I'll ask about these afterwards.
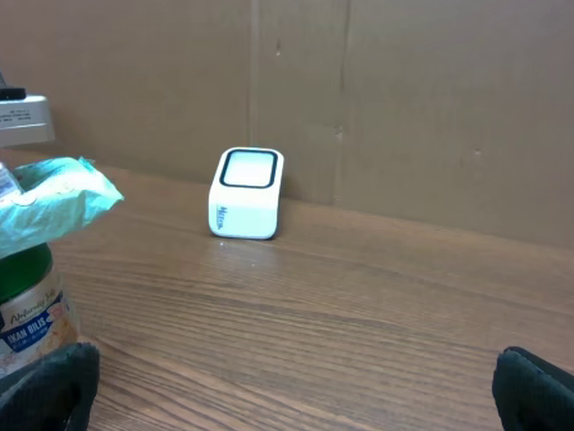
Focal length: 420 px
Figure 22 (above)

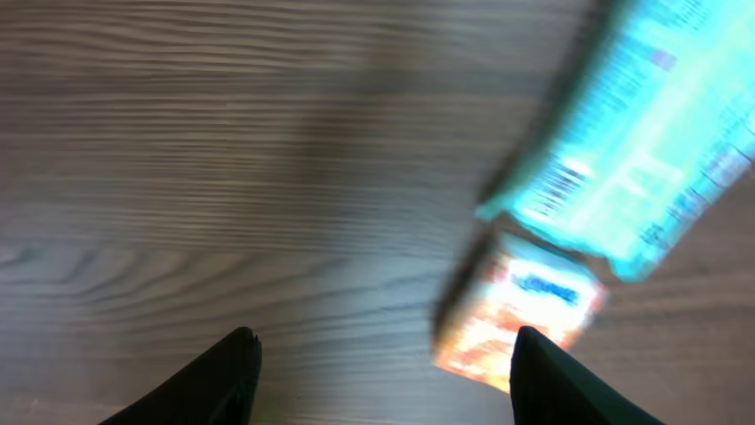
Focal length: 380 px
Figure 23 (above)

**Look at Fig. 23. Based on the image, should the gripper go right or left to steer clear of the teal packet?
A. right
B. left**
B.

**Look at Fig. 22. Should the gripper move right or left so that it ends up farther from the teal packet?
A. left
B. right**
B.

